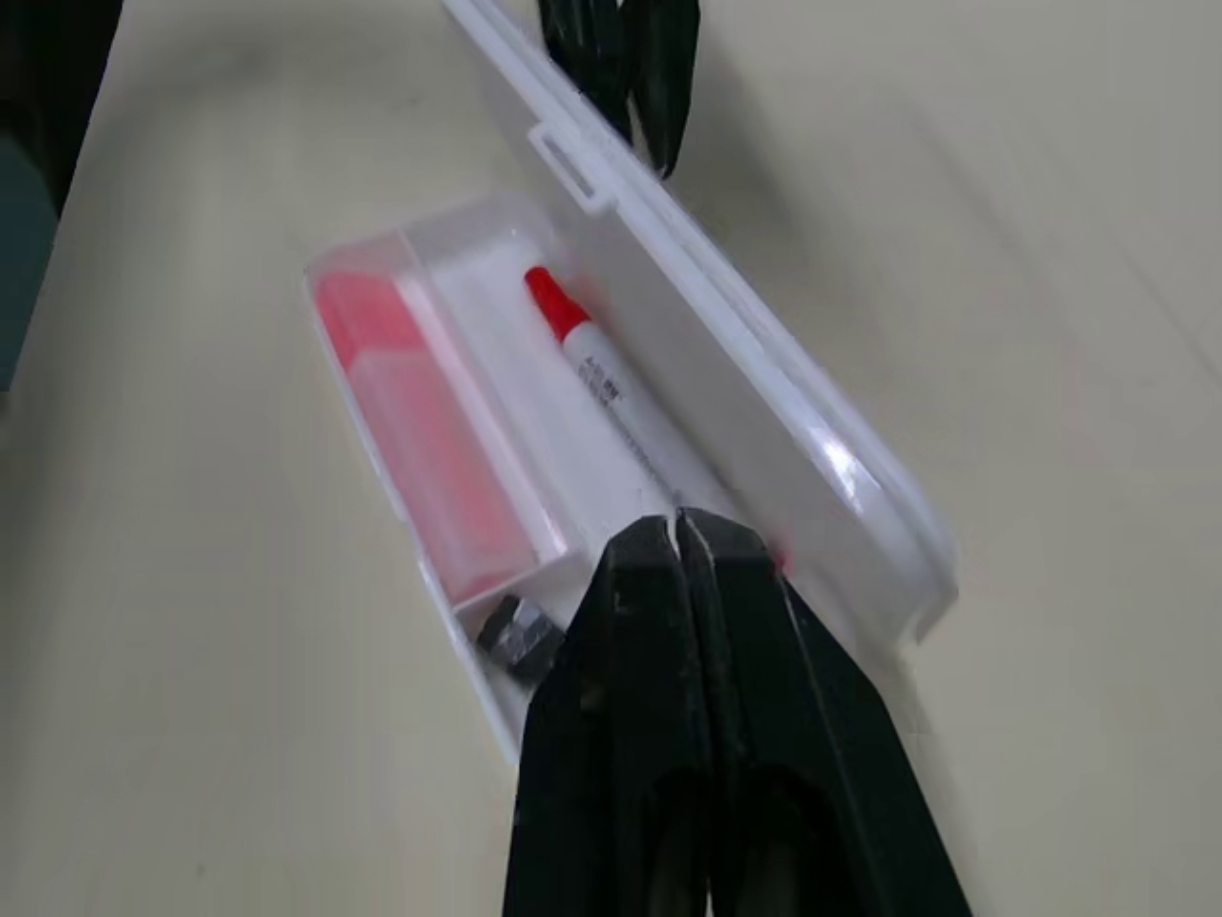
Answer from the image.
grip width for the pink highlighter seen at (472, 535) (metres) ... 0.028
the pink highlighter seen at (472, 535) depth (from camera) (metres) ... 0.210
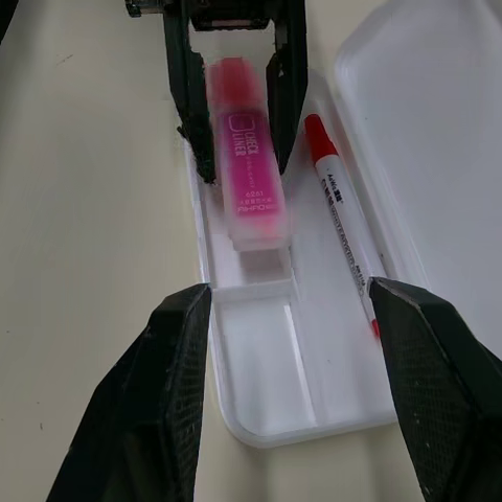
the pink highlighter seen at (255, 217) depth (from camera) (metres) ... 0.171
